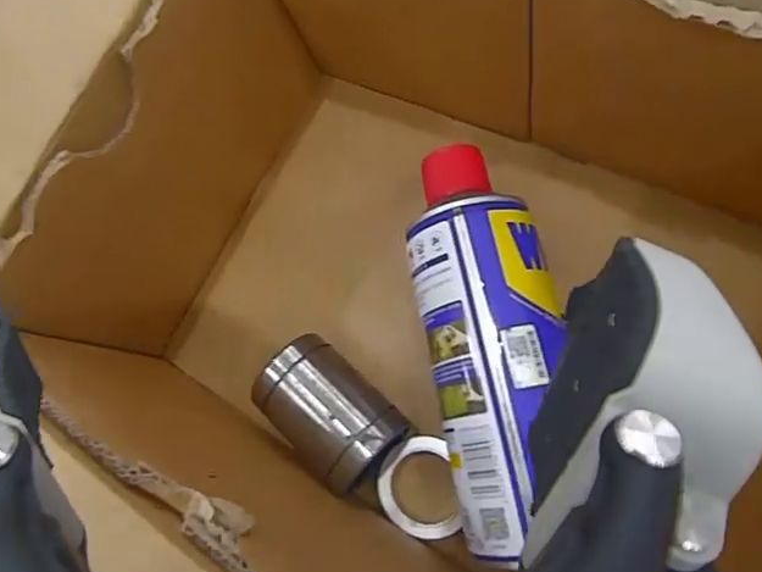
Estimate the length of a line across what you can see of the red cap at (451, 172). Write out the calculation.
True span ≈ 3.3 cm
Endpoints: (421, 181), (484, 164)
Apparent span = √((484 − 421)² + (181 − 164)²) = 65 px
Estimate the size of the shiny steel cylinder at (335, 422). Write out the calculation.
True span ≈ 7.4 cm
Endpoints: (272, 359), (378, 465)
Apparent span = √((378 − 272)² + (465 − 359)²) = 150 px
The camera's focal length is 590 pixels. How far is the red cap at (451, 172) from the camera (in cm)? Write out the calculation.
Distance = focal length × true span ÷ apparent span = 590 × 3.3 ÷ 65 = 30.0 cm
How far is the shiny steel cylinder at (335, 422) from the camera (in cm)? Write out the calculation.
Distance = focal length × true span ÷ apparent span = 590 × 7.4 ÷ 150 = 29.1 cm
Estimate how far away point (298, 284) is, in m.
0.361
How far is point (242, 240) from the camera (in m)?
0.382
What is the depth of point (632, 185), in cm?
30.8
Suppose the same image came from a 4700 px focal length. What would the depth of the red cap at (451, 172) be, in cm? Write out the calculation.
Distance = focal length × true span ÷ apparent span = 4700 × 3.3 ÷ 65 = 238.6 cm
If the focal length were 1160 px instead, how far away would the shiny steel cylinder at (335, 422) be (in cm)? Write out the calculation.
Distance = focal length × true span ÷ apparent span = 1160 × 7.4 ÷ 150 = 57.2 cm
